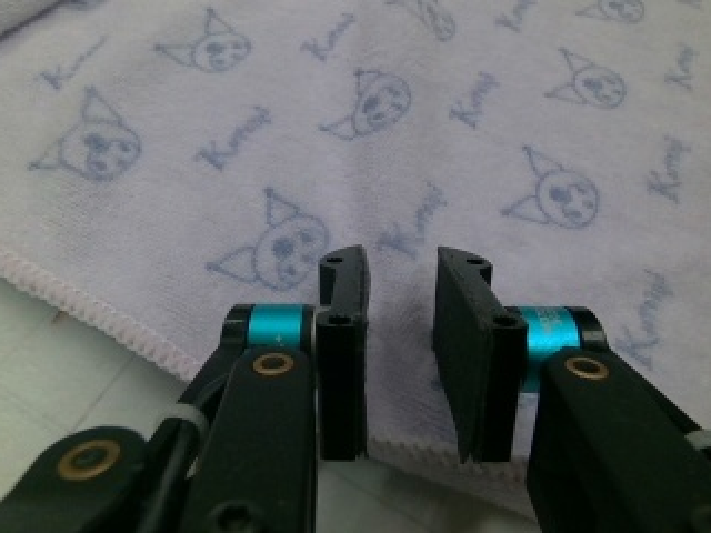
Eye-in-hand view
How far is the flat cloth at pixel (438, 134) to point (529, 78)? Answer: 1.7 in
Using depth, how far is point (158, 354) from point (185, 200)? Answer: 1.8 in
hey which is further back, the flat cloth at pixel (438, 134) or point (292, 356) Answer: The flat cloth at pixel (438, 134)
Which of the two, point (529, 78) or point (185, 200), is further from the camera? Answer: Point (529, 78)
